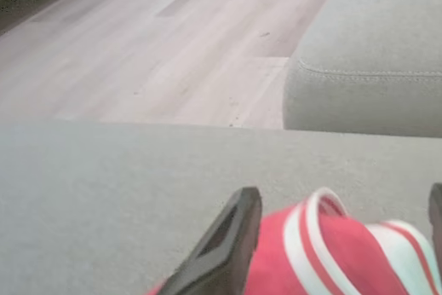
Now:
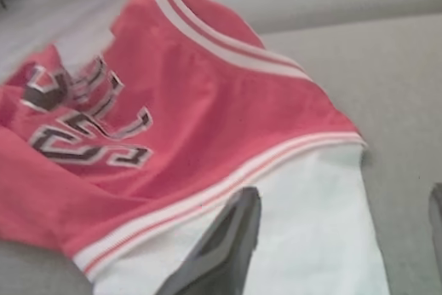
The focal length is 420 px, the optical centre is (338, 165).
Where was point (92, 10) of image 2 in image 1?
out of view
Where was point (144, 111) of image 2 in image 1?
out of view
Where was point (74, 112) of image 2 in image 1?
out of view
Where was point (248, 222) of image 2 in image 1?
on the gripper
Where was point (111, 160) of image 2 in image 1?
out of view
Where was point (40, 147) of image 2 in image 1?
out of view
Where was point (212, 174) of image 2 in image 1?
out of view
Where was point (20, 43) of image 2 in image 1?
out of view
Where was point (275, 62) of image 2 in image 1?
out of view
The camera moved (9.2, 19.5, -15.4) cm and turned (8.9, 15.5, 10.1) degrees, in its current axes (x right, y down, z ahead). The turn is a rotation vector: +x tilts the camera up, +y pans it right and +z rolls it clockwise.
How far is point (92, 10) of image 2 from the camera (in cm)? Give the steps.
In image 1: out of view, so can't triangulate
Depth by eye ~ 231.1 cm
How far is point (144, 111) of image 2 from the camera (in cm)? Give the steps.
In image 1: out of view, so can't triangulate
Depth by eye ~ 28.8 cm
